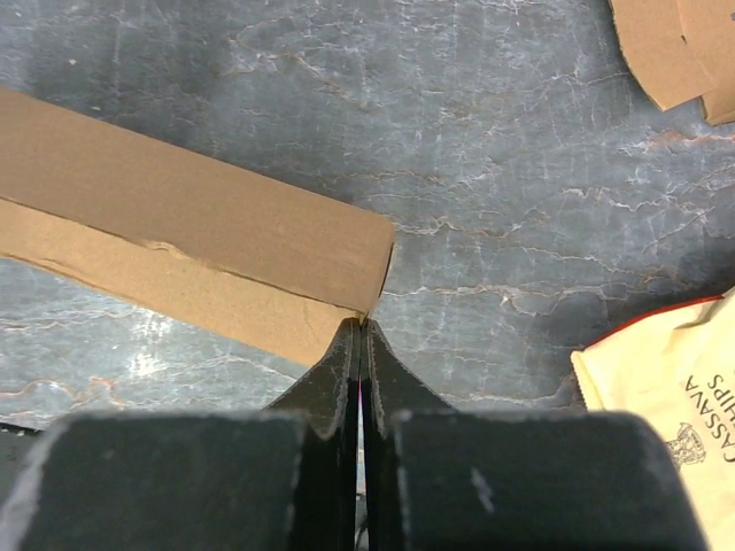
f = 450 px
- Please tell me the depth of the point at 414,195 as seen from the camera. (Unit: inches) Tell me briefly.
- In this image, the depth of the point at 414,195 is roughly 10.6 in.
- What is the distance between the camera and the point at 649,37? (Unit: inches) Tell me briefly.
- Seen from the camera, the point at 649,37 lies at a depth of 10.1 in.
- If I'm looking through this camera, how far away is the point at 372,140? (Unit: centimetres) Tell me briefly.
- In camera coordinates, the point at 372,140 has a depth of 26.2 cm.
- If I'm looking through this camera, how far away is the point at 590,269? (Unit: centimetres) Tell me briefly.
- From the lens, the point at 590,269 is about 28.5 cm away.
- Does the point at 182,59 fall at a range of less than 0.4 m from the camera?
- yep
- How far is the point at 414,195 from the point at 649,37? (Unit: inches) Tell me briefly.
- The straight-line distance between the point at 414,195 and the point at 649,37 is 6.4 in.
